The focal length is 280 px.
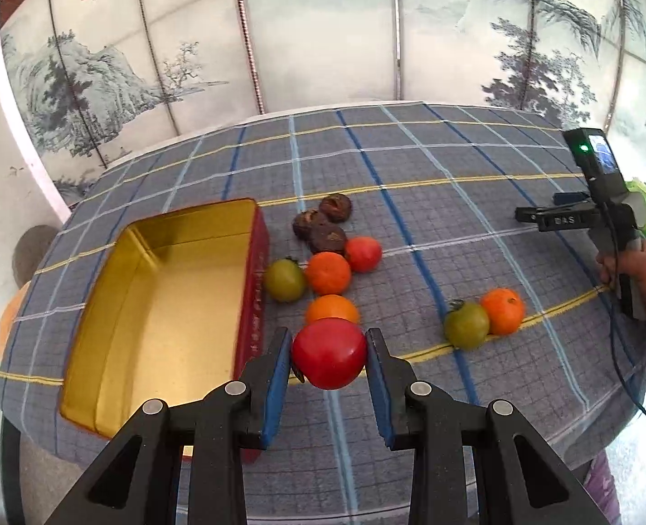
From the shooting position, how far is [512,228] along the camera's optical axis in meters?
0.272

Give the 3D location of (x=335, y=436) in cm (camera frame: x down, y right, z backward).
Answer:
(11.8, 0.8, -16.3)

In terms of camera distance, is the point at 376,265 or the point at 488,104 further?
the point at 488,104

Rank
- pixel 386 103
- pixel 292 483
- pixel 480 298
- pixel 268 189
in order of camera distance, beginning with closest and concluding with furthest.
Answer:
1. pixel 292 483
2. pixel 480 298
3. pixel 268 189
4. pixel 386 103

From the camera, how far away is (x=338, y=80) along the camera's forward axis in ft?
2.653

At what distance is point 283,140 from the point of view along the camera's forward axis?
0.466 m

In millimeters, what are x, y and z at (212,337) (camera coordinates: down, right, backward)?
(66, -96, -224)

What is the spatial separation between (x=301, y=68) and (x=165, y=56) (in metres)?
0.590

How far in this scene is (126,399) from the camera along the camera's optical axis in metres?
0.184

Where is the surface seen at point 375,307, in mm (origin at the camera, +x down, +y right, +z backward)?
(37, 43, -228)

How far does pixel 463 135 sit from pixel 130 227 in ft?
1.816

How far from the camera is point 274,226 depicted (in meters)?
0.309

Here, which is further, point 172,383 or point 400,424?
point 172,383

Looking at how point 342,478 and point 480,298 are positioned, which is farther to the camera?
point 480,298

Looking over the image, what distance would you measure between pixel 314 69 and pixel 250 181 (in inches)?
26.07

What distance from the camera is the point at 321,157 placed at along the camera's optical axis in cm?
40.5

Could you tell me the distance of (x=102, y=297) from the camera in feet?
0.724

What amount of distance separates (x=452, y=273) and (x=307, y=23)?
0.885 metres

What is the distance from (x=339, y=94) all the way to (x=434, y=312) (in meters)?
0.891

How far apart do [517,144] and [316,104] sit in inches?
27.17

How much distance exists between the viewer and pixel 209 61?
75.5 cm

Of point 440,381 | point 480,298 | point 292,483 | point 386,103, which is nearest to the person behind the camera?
point 292,483

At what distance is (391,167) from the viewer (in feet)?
1.206
